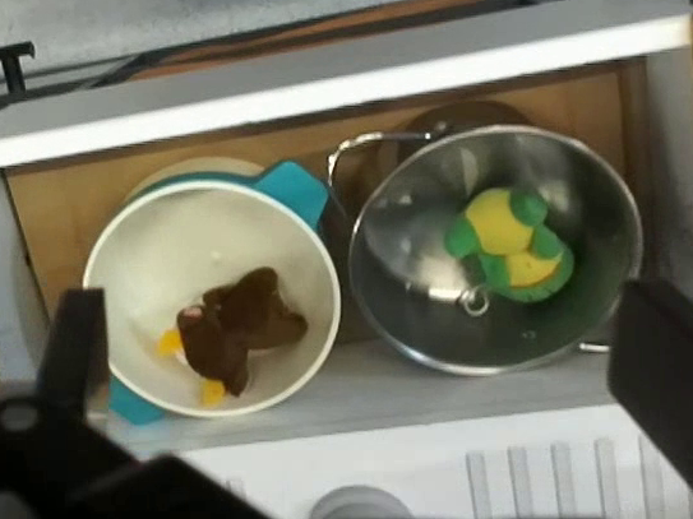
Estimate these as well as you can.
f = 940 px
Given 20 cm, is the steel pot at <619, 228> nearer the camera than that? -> no
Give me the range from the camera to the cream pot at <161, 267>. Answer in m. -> 0.494
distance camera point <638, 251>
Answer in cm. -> 46.4
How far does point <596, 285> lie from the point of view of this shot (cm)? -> 48.0
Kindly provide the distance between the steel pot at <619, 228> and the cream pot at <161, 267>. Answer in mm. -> 229
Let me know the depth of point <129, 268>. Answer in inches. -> 19.2
